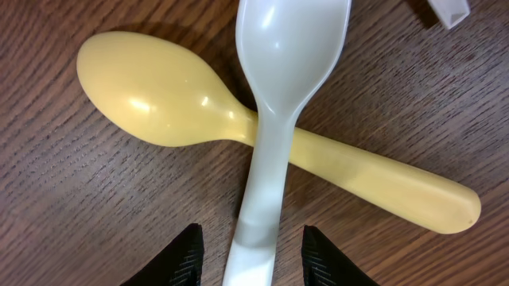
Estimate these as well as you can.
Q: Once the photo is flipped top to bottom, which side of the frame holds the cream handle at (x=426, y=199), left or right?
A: Right
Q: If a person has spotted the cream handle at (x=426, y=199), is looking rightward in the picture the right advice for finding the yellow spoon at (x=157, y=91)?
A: No
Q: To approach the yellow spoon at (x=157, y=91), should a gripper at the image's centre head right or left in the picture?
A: Left
